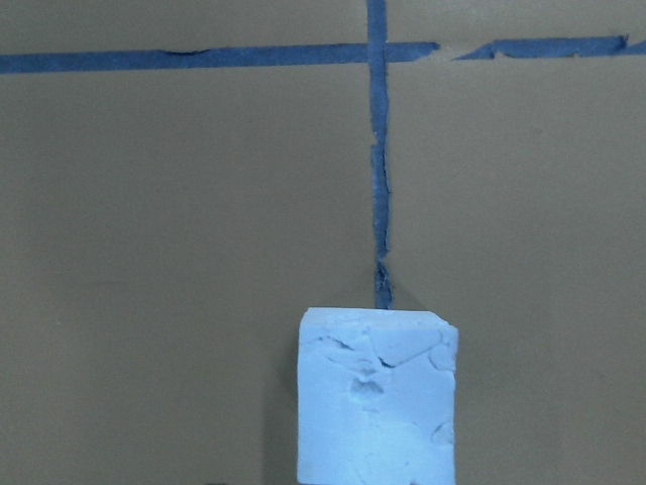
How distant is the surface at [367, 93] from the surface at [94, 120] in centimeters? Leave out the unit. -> 14.4
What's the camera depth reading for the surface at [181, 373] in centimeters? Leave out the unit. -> 24.1
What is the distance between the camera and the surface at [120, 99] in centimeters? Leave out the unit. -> 24.3
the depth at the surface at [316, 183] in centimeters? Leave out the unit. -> 24.2
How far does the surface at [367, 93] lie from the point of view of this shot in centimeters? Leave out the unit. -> 24.2
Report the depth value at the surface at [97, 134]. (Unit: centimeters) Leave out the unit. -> 24.3
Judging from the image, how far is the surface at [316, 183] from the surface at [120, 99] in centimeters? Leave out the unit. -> 11.1
